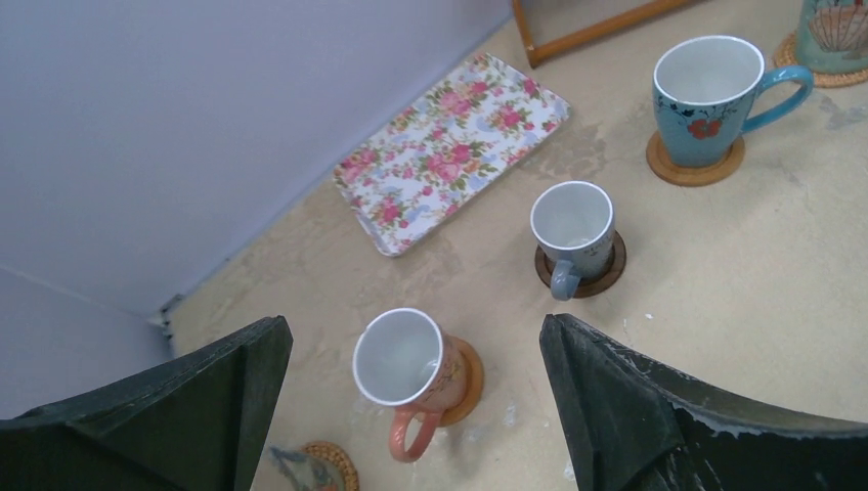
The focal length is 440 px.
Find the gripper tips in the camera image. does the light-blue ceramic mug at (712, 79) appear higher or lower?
higher
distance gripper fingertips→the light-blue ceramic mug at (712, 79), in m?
0.410 m
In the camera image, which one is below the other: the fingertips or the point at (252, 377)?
the point at (252, 377)
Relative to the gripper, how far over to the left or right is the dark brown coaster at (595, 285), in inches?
right by 6.2 in
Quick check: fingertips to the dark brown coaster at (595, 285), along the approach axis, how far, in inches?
7.1 in
